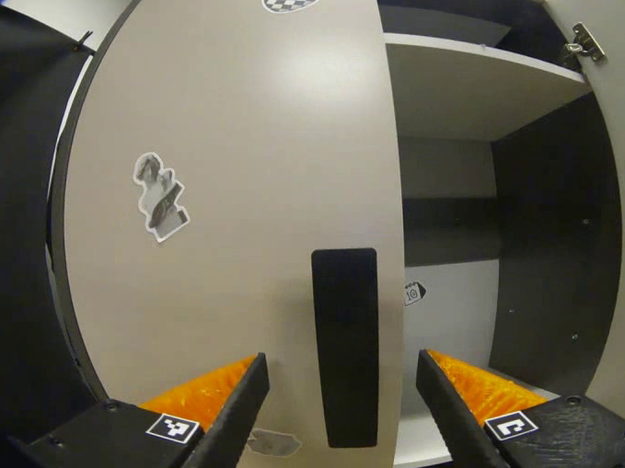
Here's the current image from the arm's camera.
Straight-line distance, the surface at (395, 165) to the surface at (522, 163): 29.4 cm.
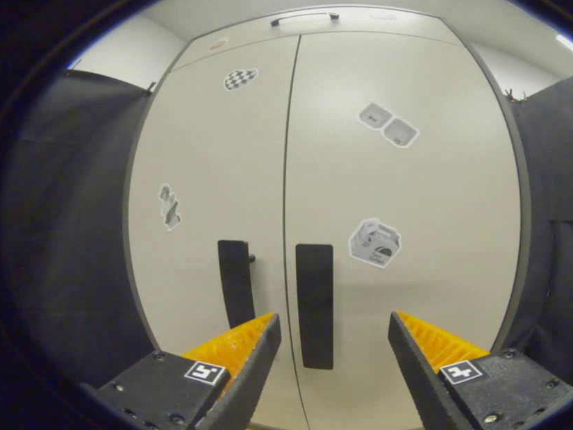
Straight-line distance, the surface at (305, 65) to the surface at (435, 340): 33.4 cm.
